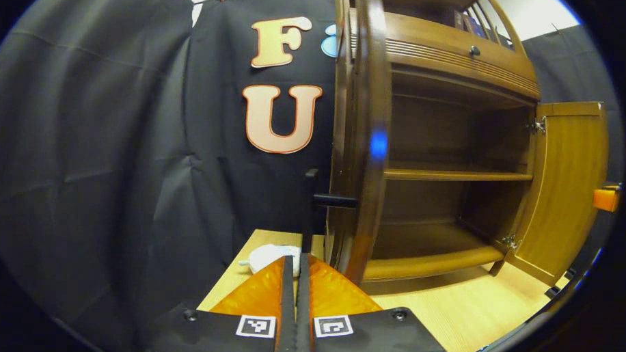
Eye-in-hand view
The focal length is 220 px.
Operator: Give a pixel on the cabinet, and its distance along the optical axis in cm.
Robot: x=440, y=147, 69.4 centimetres
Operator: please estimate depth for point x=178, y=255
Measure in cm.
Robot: 77.8 centimetres.
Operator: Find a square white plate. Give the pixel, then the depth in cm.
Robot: Not in this picture.
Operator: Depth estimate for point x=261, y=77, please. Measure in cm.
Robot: 82.8 centimetres.
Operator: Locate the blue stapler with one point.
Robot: Not found.
